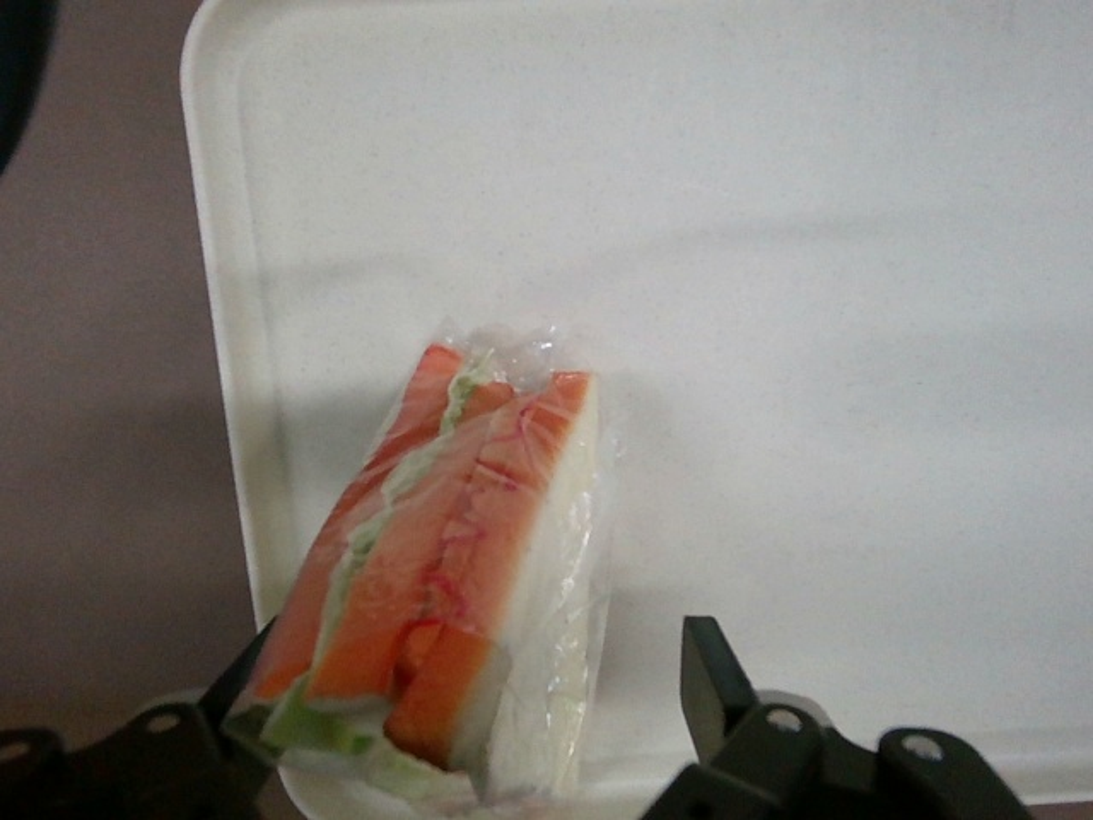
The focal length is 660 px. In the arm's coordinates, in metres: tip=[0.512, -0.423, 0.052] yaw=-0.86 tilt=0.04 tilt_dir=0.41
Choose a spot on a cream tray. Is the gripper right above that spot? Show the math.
Cream tray: at (769, 257)
Going straight down, the gripper lands at: (502, 631)
Gap right in the image ≈ 0.080 m
Gap up in the image ≈ 0.095 m
Image right, in the arm's axes = (cos(yaw), sin(yaw)) = (cos(-0.86), sin(-0.86)) = (0.652, -0.758)
Image up, in the arm's axes = (-sin(yaw), cos(yaw)) = (0.758, 0.652)
Move = gap right × image right + gap up × image up = 0.080 × (0.652, -0.758) + 0.095 × (0.758, 0.652) = (0.124, 0.001) m
Goal = tip + move = (0.512, -0.423) + (0.124, 0.001) = (0.636, -0.422) m
Distance to move = √(0.124² + 0.001²) = 0.124 m
Lined up (within 0.02 m)? 0.124 ≥ 0.02, so no
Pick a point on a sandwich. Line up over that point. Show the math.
Sandwich: at (453, 573)
Going straight down, the gripper lands at: (502, 631)
Gap right in the image ≈ -0.006 m
Gap up in the image ≈ 0.028 m
Image right, in the arm's axes = (cos(yaw), sin(yaw)) = (cos(-0.86), sin(-0.86)) = (0.652, -0.758)
Image up, in the arm's axes = (-sin(yaw), cos(yaw)) = (0.758, 0.652)
Move = gap right × image right + gap up × image up = -0.006 × (0.652, -0.758) + 0.028 × (0.758, 0.652) = (0.017, 0.023) m
Goal = tip + move = (0.512, -0.423) + (0.017, 0.023) = (0.529, -0.400) m
Distance to move = √(0.017² + 0.023²) = 0.029 m
Lined up already (within 0.02 m)? 0.029 ≥ 0.02, so no
